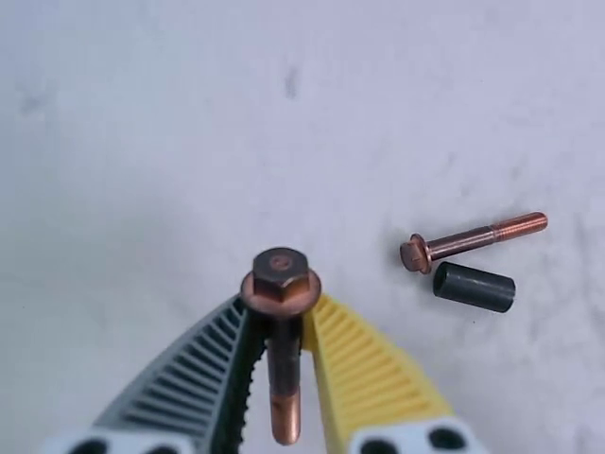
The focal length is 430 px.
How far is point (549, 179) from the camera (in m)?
0.227
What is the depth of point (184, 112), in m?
0.234
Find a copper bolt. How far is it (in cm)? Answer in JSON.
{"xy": [281, 280], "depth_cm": 10.6}
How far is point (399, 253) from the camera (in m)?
0.222
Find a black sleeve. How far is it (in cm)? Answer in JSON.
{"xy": [473, 287], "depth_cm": 20.3}
